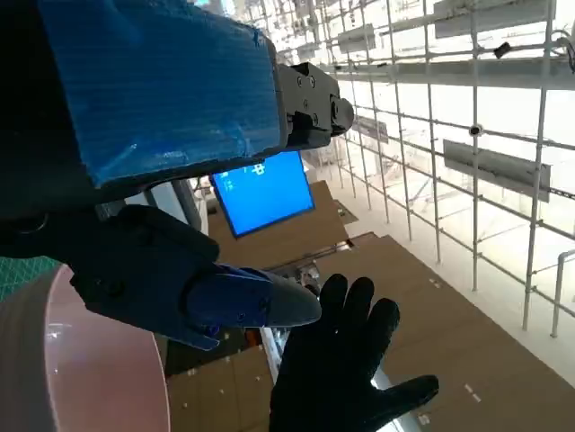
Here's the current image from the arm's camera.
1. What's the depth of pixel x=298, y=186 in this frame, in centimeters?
Around 139.9 cm.
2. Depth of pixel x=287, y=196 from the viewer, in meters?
Around 1.392 m.
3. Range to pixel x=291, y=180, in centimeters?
Around 137.9 cm.
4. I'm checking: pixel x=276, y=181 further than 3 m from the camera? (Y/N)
N.
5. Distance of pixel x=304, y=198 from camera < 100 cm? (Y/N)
N.
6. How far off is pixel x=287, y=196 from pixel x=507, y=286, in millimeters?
Around 2808 mm.
